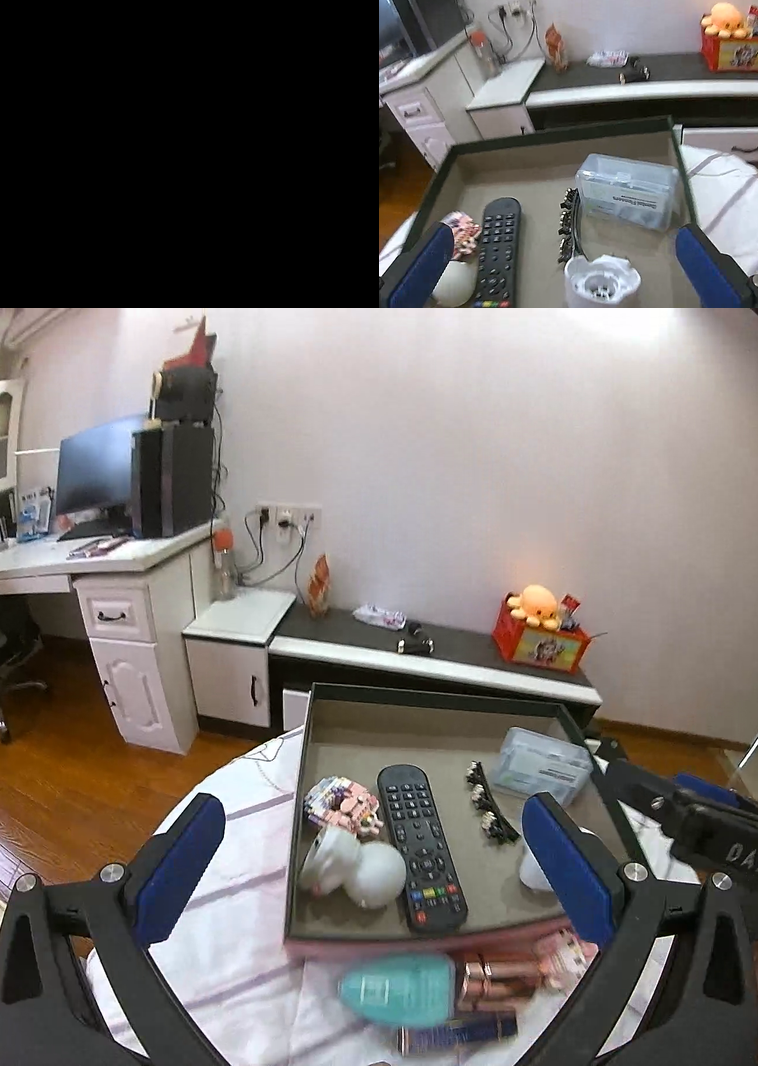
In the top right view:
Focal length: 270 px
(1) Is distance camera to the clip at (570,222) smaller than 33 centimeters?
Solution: yes
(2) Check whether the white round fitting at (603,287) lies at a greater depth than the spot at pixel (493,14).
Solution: no
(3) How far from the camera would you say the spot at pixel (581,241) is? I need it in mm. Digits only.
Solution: 256
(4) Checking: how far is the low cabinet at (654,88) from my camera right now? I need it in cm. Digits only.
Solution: 97.7
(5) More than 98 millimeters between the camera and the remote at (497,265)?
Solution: yes
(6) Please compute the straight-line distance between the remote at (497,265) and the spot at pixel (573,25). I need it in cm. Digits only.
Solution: 120.5
